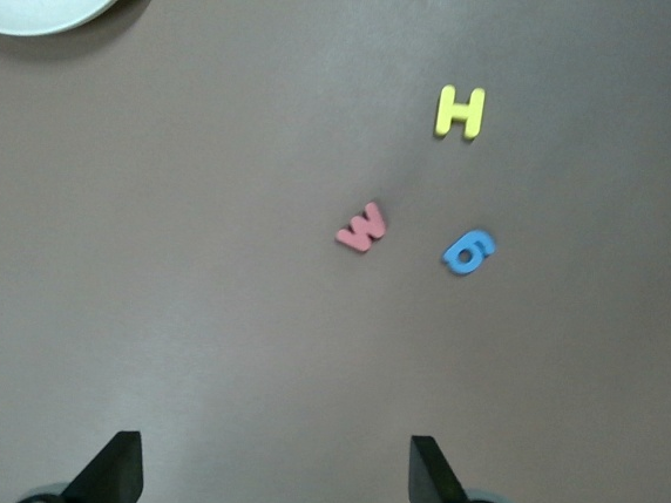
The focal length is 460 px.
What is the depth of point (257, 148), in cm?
33.4
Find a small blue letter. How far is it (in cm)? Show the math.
Location: (474, 243)
Edges: (451, 268), (488, 234)
Apparent size = √((488 - 451)² + (268 - 234)²) = 50 px
Actual size ≈ 3.5 cm
Depth = focal length × actual size / apparent size = 460 × 3.5 / 50 = 32.2 cm
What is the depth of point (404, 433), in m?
0.350
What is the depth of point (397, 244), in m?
0.335
